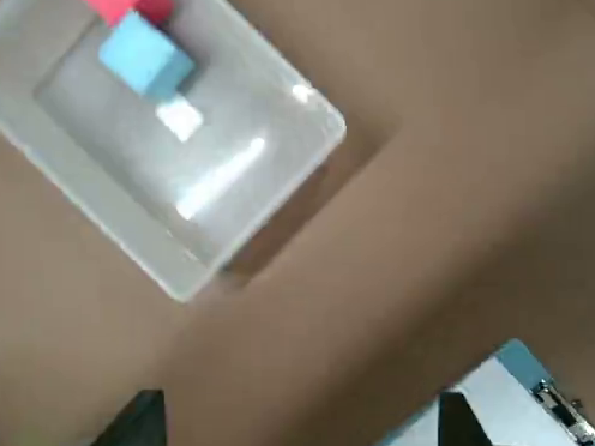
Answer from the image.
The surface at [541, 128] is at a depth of 50.6 cm.
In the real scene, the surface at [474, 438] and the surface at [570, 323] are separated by 49.8 cm, point to point.
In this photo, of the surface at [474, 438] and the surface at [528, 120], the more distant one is the surface at [528, 120].
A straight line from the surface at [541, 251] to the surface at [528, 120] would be 14.9 cm long.
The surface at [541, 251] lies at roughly 51.4 cm from the camera.
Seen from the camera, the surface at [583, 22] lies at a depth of 49.4 cm.
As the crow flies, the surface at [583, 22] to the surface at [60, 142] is 59.8 cm.
